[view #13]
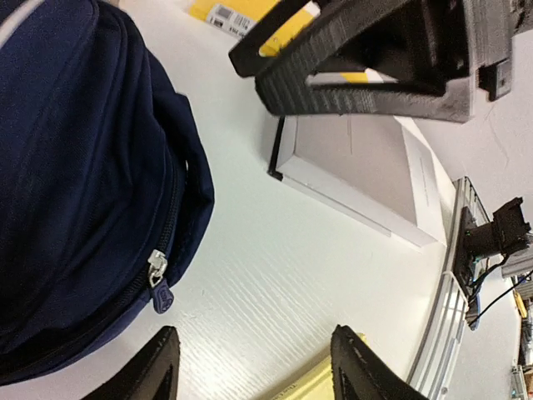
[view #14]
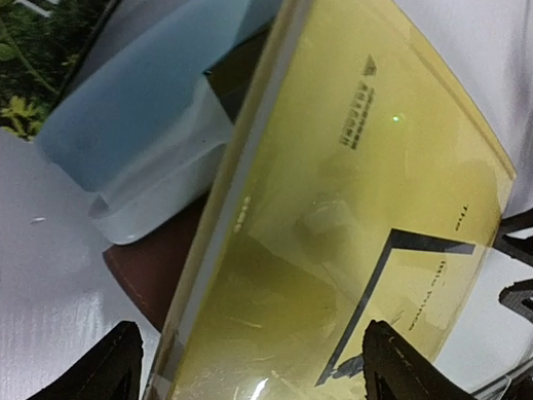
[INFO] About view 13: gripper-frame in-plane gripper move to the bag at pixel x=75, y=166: Left by 0.096 m, up by 0.046 m
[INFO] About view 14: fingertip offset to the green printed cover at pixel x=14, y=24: Left by 0.062 m, up by 0.089 m, forward by 0.015 m
